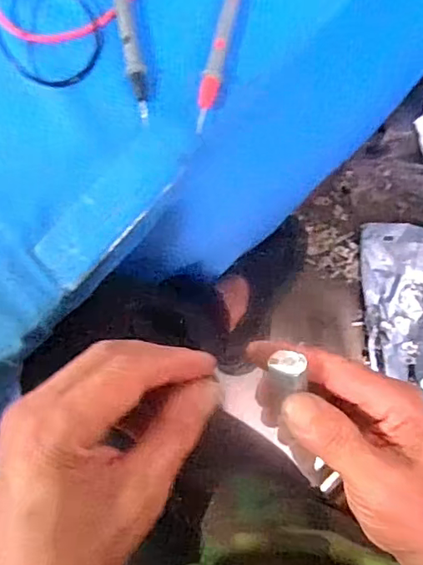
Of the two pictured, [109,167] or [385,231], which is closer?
[109,167]

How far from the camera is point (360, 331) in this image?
971mm

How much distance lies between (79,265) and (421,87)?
775 millimetres

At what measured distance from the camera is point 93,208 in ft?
1.27

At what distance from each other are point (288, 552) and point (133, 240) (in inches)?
9.83

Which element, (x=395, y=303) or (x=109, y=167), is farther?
(x=395, y=303)

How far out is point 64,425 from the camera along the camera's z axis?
219 millimetres

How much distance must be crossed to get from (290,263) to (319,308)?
161 millimetres

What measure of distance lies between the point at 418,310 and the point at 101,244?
718mm

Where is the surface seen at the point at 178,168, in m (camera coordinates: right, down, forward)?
(-0.022, -0.077, 0.388)

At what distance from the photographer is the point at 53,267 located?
381 millimetres

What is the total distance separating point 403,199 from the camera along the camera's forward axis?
986 millimetres

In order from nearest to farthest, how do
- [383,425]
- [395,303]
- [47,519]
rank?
[47,519] < [383,425] < [395,303]

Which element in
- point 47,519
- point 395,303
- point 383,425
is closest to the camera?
point 47,519

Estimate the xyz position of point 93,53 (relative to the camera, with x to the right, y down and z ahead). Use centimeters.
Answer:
(-8.4, -16.2, 41.7)

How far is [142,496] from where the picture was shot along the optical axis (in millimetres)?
234

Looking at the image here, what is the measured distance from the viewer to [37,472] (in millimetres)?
218

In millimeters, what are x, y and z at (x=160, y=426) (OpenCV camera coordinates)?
(-24, 68, 250)

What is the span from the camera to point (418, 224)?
98.7 cm

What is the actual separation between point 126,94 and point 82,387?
0.24m

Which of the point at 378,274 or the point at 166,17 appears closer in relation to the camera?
the point at 166,17

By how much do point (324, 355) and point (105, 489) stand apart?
5.32 inches

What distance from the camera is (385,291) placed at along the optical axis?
0.96 metres
